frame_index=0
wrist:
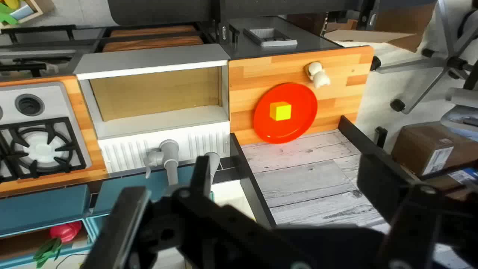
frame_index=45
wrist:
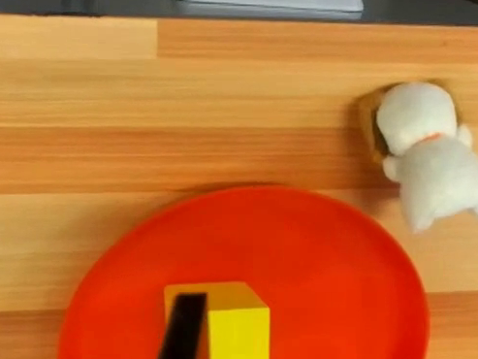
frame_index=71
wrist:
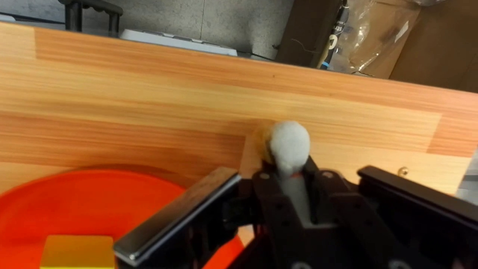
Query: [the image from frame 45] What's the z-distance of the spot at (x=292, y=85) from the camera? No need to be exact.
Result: Approximately 0.33 meters.
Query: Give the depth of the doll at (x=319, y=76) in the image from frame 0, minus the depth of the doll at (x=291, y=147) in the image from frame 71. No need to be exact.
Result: 0.57 meters.
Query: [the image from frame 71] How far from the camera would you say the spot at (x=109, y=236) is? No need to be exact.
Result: Approximately 0.19 meters.
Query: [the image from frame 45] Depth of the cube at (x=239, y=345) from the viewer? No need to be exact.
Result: Approximately 0.33 meters.
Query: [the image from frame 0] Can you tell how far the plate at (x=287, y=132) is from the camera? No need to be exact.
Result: Approximately 0.80 meters.
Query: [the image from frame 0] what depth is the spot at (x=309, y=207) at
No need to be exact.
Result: Approximately 0.62 meters.
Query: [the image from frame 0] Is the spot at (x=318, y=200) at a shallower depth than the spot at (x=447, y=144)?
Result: Yes.
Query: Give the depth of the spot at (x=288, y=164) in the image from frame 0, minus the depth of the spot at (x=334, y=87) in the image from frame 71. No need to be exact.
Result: 0.56 meters.
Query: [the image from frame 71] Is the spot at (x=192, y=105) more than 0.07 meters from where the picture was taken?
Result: Yes.
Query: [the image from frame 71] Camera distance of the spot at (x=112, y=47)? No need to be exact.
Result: Approximately 0.15 meters.
